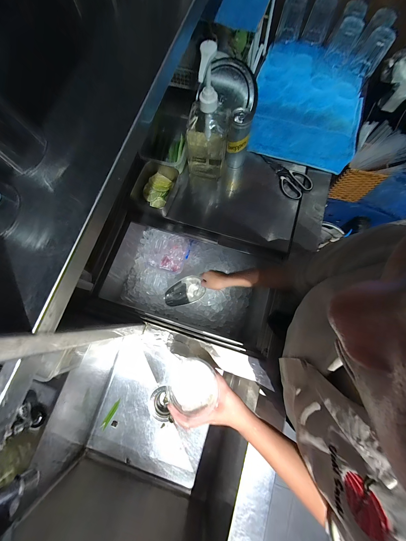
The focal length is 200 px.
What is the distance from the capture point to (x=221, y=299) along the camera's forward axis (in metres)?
0.867

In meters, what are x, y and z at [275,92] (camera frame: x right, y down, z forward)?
(0.250, -0.617, 0.703)

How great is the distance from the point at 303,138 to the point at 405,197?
0.506 meters

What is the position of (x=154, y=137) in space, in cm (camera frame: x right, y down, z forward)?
(-14.6, -39.3, 59.6)

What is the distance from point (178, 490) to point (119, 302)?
2.148 feet

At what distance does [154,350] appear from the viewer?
0.809 metres

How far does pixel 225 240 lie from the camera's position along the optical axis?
0.589 m

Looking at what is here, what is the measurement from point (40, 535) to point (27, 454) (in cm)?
18.2

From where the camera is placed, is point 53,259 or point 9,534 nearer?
point 53,259

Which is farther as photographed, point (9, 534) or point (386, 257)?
point (9, 534)

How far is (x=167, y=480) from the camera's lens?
0.693 meters

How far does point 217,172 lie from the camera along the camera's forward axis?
0.616 metres

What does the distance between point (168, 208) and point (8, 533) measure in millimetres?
808

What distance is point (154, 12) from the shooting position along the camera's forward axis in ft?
1.292

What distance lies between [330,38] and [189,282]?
2.980 feet

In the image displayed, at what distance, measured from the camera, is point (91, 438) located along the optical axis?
0.724 metres

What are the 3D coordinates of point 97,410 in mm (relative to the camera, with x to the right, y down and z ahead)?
(-392, 518, 748)

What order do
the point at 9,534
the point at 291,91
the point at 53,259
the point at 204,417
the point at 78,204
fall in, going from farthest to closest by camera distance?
the point at 291,91
the point at 9,534
the point at 204,417
the point at 78,204
the point at 53,259

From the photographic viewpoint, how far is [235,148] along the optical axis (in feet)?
1.865

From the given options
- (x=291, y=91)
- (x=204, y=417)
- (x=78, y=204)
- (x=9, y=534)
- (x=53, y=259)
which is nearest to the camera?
(x=53, y=259)

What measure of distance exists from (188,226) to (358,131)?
24.81 inches

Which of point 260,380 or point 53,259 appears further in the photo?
point 260,380

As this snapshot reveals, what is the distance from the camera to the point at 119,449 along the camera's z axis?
2.339 ft
